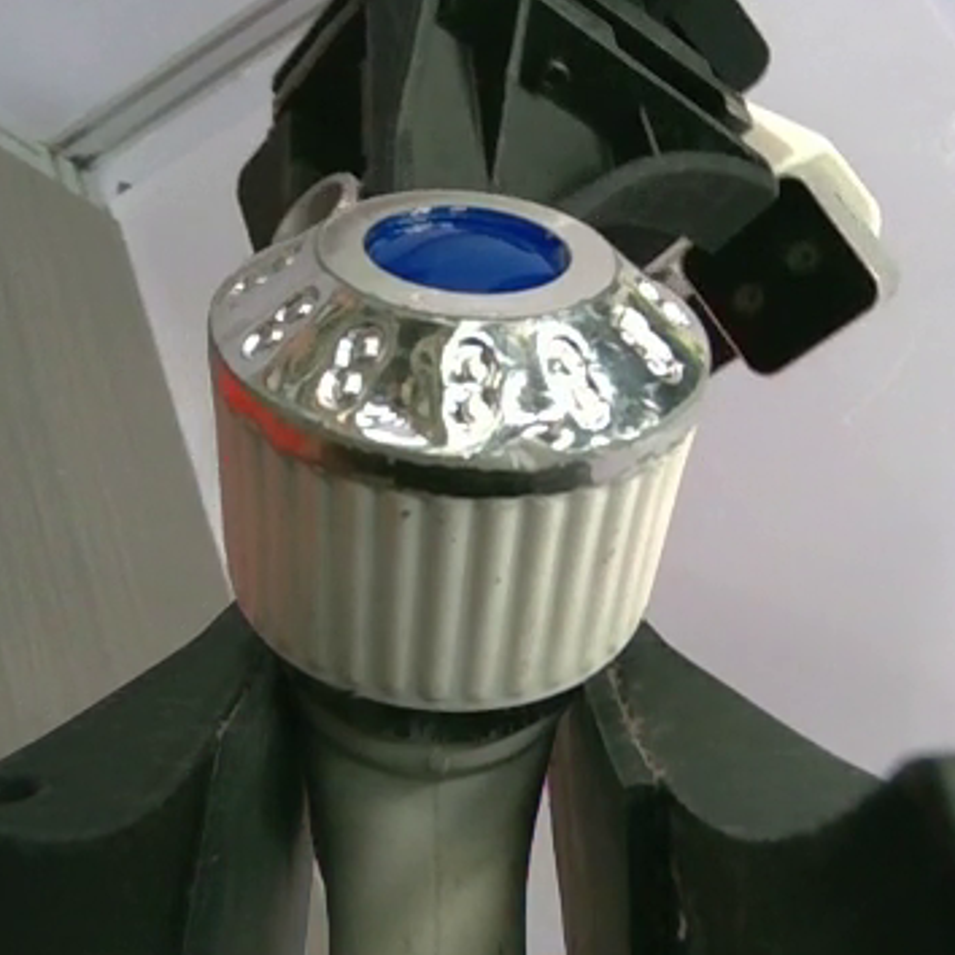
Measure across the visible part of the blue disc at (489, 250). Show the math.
True size ≈ 1.7 cm
Endpoints: (365, 250), (570, 250)
Apparent size = 570 - 365 = 205 px
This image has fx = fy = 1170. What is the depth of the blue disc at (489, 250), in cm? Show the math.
Depth = focal length · true size / apparent size = 1170 · 1.7 / 205 = 9.7 cm
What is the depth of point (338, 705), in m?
0.100
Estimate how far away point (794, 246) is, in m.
0.297
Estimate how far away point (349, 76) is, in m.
0.238
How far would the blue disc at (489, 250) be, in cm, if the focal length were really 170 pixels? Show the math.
Depth = focal length · true size / apparent size = 170 · 1.7 / 205 = 1.4 cm
